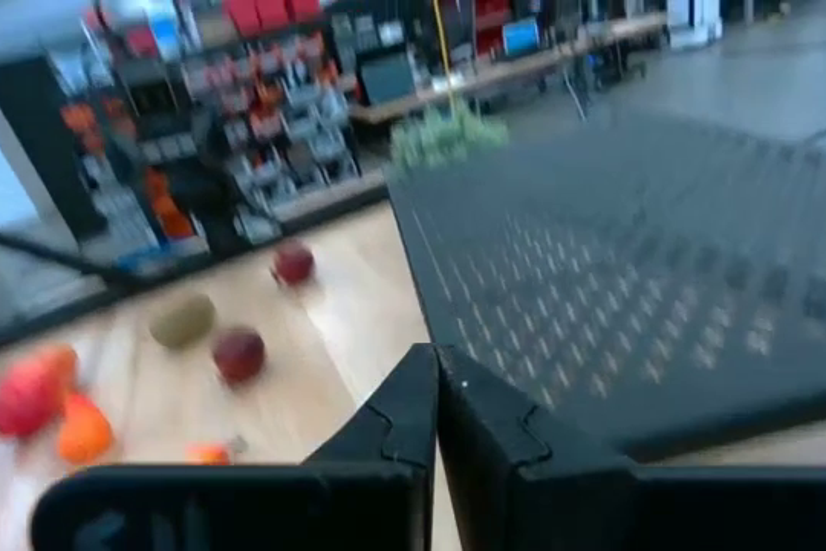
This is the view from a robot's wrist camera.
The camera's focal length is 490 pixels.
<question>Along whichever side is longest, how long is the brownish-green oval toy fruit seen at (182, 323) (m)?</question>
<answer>The longest measurement of the brownish-green oval toy fruit seen at (182, 323) is around 0.068 metres.</answer>
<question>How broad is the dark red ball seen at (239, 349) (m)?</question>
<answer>A grasp on the dark red ball seen at (239, 349) requires a jaw opening of about 0.044 metres.</answer>
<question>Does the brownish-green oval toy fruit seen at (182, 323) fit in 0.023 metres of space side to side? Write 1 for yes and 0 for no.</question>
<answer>0</answer>
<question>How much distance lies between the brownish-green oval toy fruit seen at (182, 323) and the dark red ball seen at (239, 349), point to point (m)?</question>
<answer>The actual distance between the brownish-green oval toy fruit seen at (182, 323) and the dark red ball seen at (239, 349) is close to 0.130 metres.</answer>
